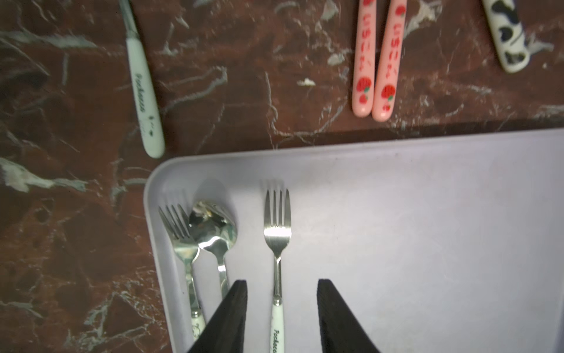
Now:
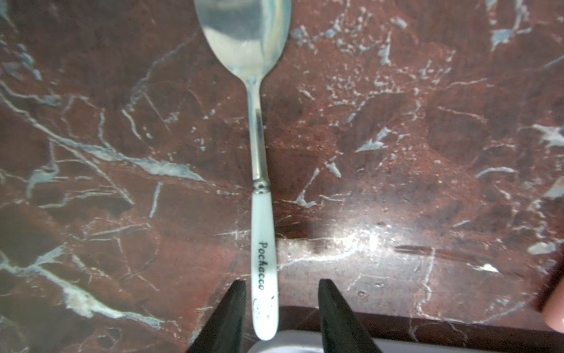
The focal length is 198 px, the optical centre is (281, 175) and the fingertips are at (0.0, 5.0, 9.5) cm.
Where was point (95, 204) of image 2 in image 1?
[20, 80]
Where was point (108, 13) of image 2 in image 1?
out of view
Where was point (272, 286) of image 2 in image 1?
[150, 109]
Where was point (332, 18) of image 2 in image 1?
out of view
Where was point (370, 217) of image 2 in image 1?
[217, 55]
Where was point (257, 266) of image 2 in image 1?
[137, 93]
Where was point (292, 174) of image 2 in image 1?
[156, 31]
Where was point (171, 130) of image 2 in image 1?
[67, 10]
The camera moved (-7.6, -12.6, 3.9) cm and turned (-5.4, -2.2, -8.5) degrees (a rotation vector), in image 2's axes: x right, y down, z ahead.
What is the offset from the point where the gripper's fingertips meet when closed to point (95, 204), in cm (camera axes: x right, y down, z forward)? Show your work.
In image 1: (20, 80)
Lens distortion: small
Corrected for the turn = (20, 80) rotated by (5.4, 2.2, 8.5) degrees = (43, 23)
Disparity in y = 23 - 204 = -181 px
Pixels from centre = 23 - 175 = -152 px
Depth = (focal length * move down - pixels from centre * move ahead) / disparity = (198 * (-12.6) - (-152) * 3.9) / (-181) = (-2494.8 - (-592.8)) / (-181) = -1902 / (-181) = 10.5 cm
Right of the camera = (x - centre x) * depth / focal length = (95 - 281) * 10.5 / 198 = -9.9 cm
Down from the camera = (y - centre y) * depth / focal length = (204 - 175) * 10.5 / 198 = 1.5 cm
From the fingertips = (right, down, depth) - fingertips = (-9.9, 1.5, 10.5) - (0.0, 5.0, 9.5) = (-9.9, -3.5, 1.0) cm
If I closed now, would that point be between the fingertips? no
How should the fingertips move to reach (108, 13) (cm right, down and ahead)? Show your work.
In image 1: out of view, so can't triangulate
Depth by eye ~ 8.6 cm
Right of the camera ~ -7.5 cm
Down from the camera ~ -6.6 cm
From the fingertips = (right, down, depth) - fingertips = (-7.5, -6.6, 8.6) - (0.0, 5.0, 9.5) = (-7.5, -11.6, -0.9) cm
If I closed now, would that point be between the fingertips? no
